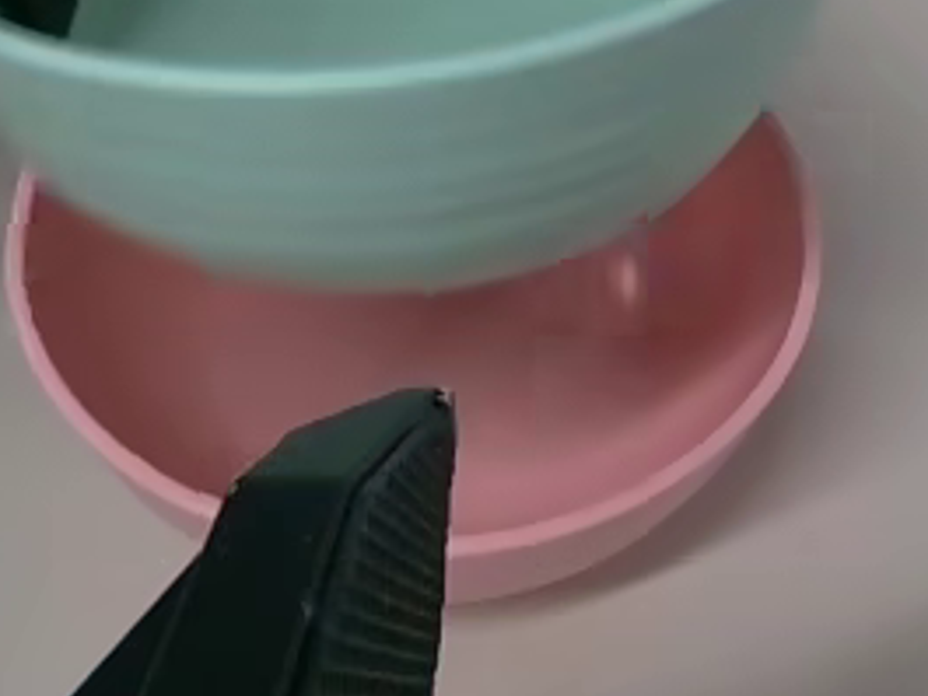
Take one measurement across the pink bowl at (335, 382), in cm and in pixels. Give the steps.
Physical size ≈ 11.4 cm
Edge pixels: (59, 405), (803, 345)
Size in the image = sqrt((803 - 59)^2 + (405 - 345)^2) = 746 px
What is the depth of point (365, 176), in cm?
15.6
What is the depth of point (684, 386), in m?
0.257
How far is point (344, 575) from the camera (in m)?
0.072
